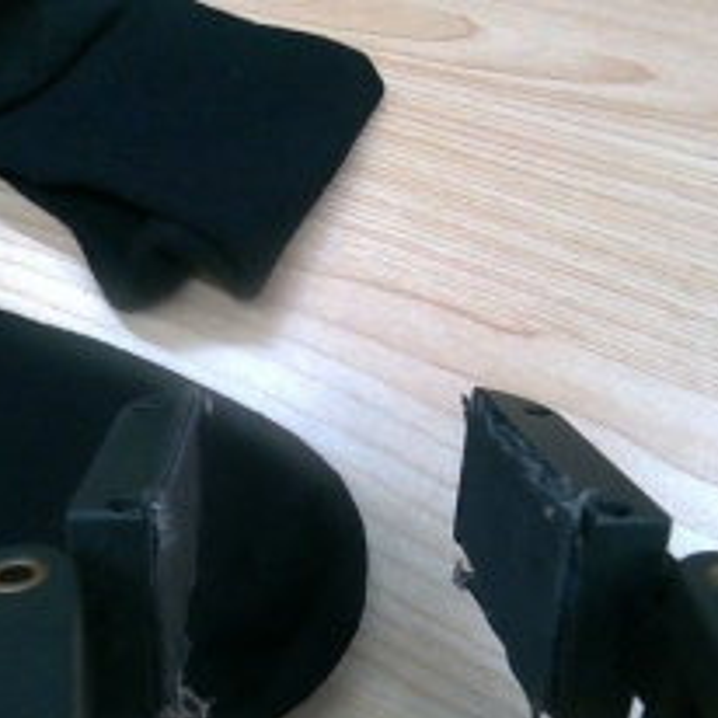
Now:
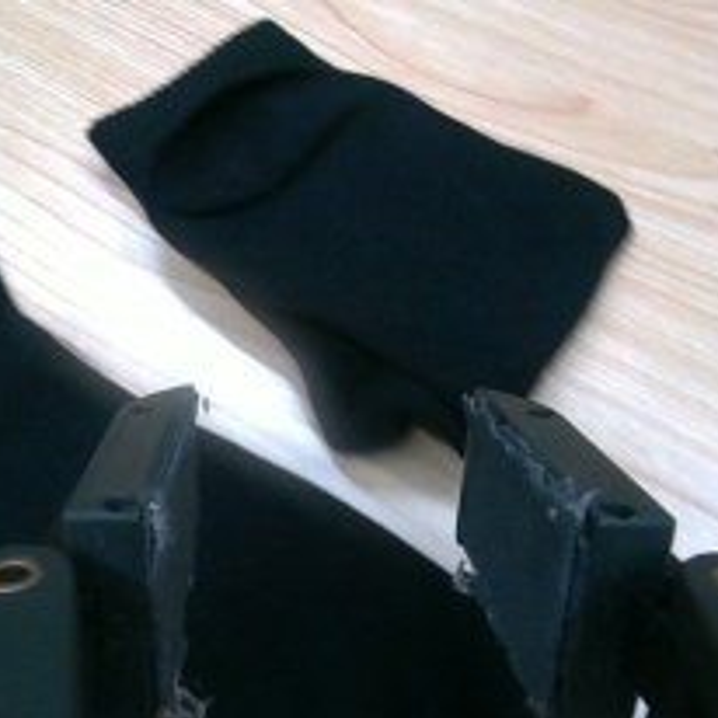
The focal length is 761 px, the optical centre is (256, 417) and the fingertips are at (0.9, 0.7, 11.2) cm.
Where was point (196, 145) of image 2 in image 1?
out of view
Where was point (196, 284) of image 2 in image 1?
out of view
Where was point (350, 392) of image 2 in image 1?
[123, 250]
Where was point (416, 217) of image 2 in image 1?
[182, 95]
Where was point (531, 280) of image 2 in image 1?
[288, 134]
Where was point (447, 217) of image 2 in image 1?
[211, 92]
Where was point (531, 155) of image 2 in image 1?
[287, 30]
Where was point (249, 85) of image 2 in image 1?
out of view
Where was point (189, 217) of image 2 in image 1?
out of view
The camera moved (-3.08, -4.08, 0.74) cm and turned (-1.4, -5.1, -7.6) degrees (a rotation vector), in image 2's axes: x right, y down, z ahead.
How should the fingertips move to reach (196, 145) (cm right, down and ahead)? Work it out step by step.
Same point in image 1: out of view, so can't triangulate
Depth ≈ 20.6 cm
Right of the camera = (x - centre x) * depth / focal length = (196 - 256) * 20.6 / 761 = -1.6 cm
Down from the camera = (y - centre y) * depth / focal length = (145 - 417) * 20.6 / 761 = -7.4 cm
From the fingertips = (right, down, depth) - fingertips = (-1.6, -7.4, 20.6) - (0.9, 0.7, 11.2) = (-2.5, -8.1, 9.4) cm
Between the fingers? no
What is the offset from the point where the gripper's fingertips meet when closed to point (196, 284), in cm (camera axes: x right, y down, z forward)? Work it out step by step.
Same point in image 1: out of view, so can't triangulate
Depth ≈ 20.2 cm
Right of the camera = (x - centre x) * depth / focal length = (196 - 256) * 20.2 / 761 = -1.6 cm
Down from the camera = (y - centre y) * depth / focal length = (284 - 417) * 20.2 / 761 = -3.5 cm
From the fingertips = (right, down, depth) - fingertips = (-1.6, -3.5, 20.2) - (0.9, 0.7, 11.2) = (-2.5, -4.2, 9.0) cm
Between the fingers? no
